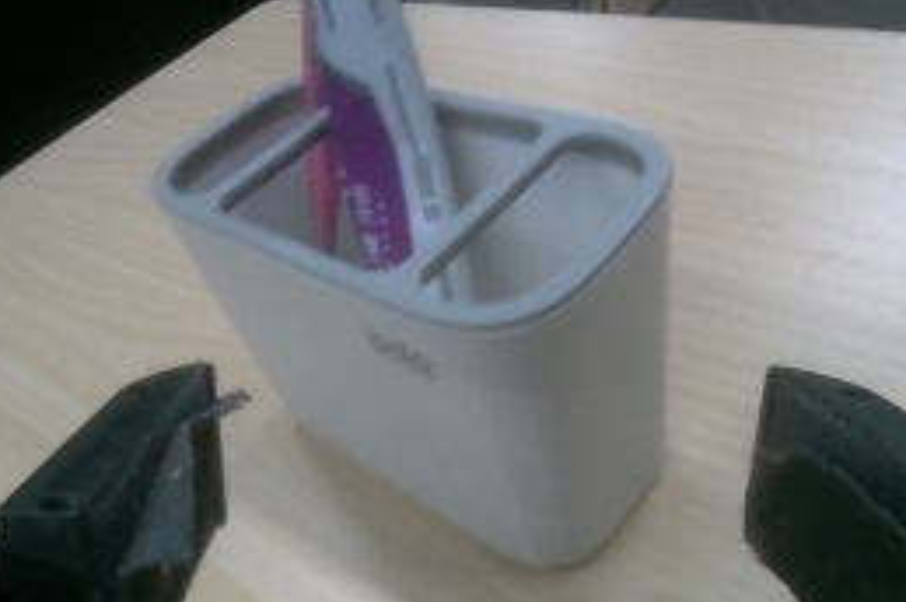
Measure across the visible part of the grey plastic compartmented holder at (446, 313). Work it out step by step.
Physical size ~ 13.6 cm
Edges: (223, 310), (663, 341)
Size in pixels = sqrt((663 - 223)**2 + (341 - 310)**2) = 441 px
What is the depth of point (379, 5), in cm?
20.0
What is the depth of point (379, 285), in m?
0.17
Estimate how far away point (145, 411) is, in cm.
8.4
